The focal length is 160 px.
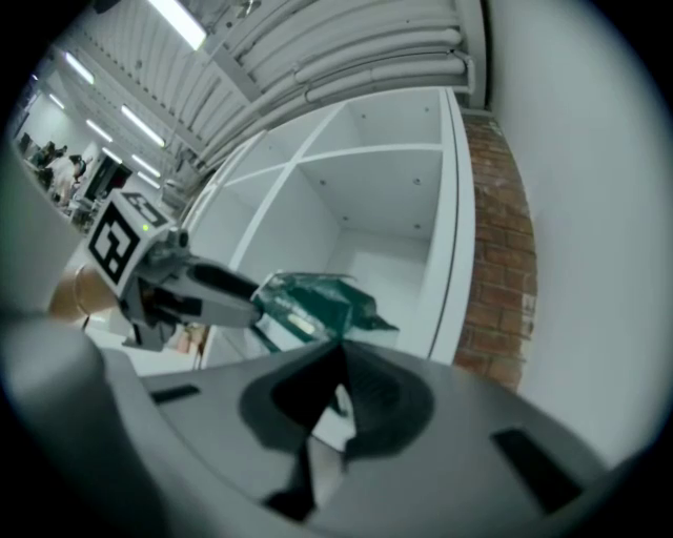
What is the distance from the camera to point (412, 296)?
33.2 centimetres

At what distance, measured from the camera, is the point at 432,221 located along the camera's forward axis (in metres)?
0.284

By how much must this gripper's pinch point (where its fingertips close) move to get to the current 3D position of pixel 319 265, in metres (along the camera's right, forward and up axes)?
(-0.047, 0.308, 0.054)

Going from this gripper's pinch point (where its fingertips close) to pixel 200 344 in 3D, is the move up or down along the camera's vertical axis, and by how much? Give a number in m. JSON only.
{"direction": "down", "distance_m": 0.394}

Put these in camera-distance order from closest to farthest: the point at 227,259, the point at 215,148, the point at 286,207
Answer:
the point at 286,207, the point at 227,259, the point at 215,148

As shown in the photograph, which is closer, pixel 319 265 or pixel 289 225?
pixel 289 225

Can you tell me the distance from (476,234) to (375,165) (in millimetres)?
377

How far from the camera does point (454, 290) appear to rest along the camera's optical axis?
107 mm

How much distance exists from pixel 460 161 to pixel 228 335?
0.382 metres

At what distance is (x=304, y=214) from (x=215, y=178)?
2.182ft

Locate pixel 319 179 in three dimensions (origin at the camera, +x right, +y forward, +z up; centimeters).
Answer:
(-4.1, 29.6, 17.4)

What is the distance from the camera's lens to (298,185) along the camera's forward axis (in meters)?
0.292

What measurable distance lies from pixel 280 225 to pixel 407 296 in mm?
305

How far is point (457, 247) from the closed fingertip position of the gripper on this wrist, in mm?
127

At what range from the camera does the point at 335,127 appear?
33.2 cm

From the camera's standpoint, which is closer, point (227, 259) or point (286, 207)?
point (286, 207)

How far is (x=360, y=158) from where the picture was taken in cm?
21.6

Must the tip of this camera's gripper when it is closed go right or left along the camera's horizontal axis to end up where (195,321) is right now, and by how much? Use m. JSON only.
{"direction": "left", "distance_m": 0.124}

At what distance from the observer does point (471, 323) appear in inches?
12.20

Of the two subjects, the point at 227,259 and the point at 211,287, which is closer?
the point at 211,287

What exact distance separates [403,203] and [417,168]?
8.6 centimetres

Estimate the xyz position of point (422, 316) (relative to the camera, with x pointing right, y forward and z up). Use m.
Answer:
(0.065, 0.113, -0.040)

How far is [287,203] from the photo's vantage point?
28.2cm

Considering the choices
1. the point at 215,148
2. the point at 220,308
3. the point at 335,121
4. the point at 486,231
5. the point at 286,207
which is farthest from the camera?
the point at 215,148

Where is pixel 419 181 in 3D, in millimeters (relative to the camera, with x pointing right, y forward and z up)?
(123, 214, 131)

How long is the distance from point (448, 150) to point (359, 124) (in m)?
0.388

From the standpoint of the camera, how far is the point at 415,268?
1.148 feet
